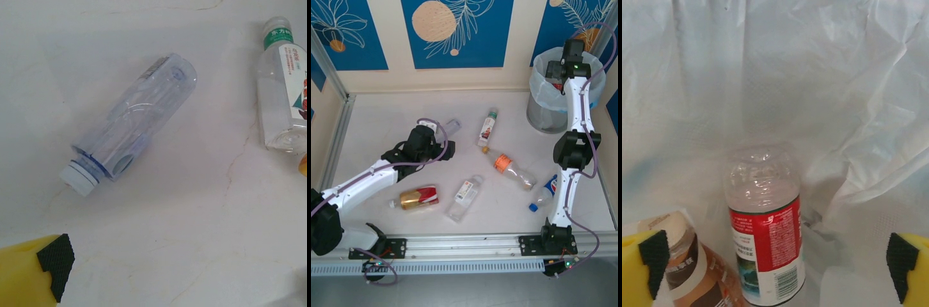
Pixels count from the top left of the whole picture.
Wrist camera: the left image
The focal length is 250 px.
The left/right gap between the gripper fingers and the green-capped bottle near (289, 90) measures 106 mm to the right.
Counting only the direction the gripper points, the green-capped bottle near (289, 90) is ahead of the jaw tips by 210 mm.
